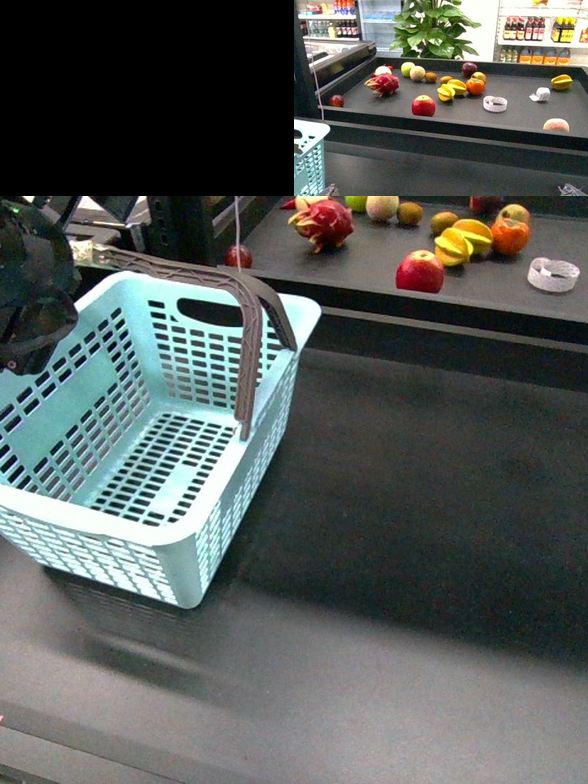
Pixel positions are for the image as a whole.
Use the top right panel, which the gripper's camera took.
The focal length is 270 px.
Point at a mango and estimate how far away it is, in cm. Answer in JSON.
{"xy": [556, 125], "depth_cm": 92.9}
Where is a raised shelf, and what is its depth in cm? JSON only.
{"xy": [516, 117], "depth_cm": 106.4}
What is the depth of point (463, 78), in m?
1.481
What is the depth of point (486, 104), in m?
1.128
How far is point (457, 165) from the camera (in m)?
0.788
